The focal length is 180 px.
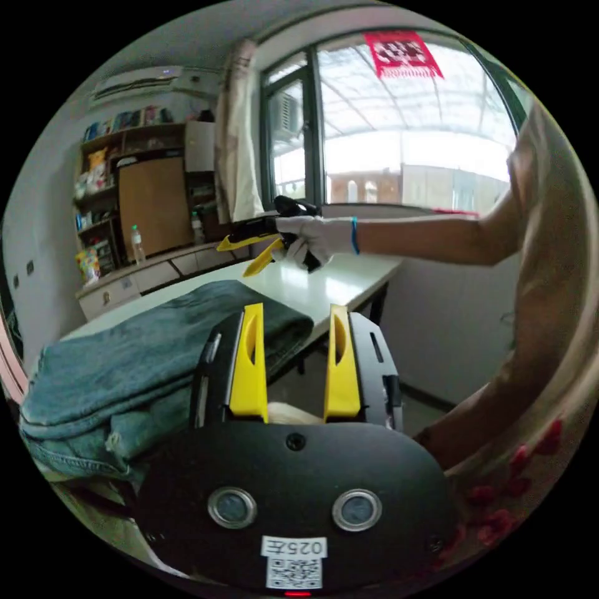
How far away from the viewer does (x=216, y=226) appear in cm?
123.4

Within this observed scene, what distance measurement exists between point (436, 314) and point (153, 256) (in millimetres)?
1718

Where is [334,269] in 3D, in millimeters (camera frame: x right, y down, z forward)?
(99, -115, 541)

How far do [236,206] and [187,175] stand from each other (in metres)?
0.602

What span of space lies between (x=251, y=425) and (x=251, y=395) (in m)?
0.017

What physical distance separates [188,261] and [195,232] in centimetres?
24.6

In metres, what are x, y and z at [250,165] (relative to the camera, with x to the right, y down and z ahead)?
(-0.365, -0.978, 0.953)

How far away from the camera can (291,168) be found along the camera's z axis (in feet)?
3.730

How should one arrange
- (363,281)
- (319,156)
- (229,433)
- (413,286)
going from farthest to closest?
(319,156) > (413,286) > (363,281) > (229,433)

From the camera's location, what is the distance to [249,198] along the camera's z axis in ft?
3.432

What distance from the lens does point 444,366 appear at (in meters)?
0.666

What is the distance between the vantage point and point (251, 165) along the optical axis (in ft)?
3.165

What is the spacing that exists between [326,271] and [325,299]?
0.651ft

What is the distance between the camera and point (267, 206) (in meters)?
1.403

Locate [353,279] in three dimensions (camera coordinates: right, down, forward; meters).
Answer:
(0.136, -0.069, 0.456)

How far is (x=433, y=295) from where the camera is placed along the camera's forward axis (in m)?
0.608

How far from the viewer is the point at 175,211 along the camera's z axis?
38.29 inches

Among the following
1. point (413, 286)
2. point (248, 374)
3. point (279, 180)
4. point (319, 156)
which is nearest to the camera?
point (248, 374)

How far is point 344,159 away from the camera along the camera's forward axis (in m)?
0.875

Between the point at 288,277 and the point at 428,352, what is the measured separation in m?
0.759

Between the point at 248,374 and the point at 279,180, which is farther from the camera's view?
the point at 279,180

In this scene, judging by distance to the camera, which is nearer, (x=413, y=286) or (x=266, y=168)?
(x=413, y=286)
